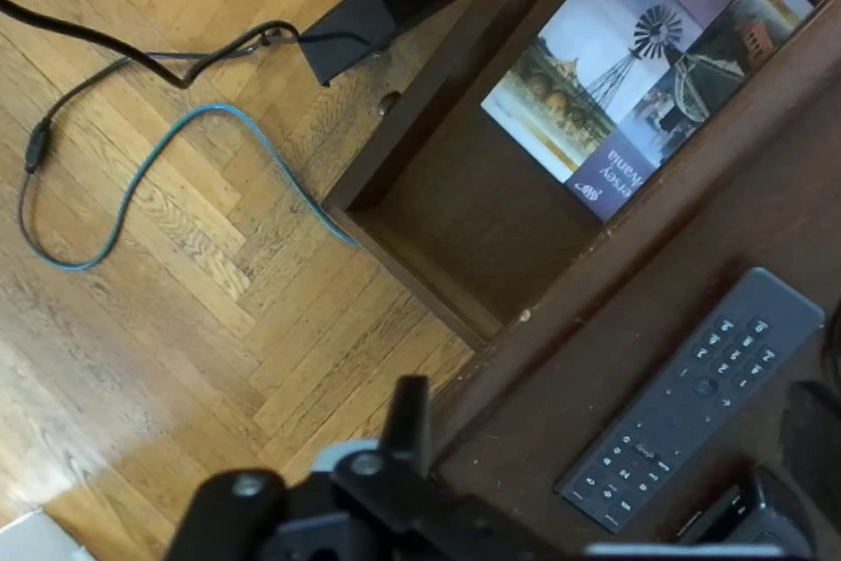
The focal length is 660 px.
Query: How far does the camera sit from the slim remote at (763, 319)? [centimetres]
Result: 33.7 cm
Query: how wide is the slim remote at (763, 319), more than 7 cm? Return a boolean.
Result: false
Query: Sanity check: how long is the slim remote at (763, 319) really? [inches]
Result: 6.6 in
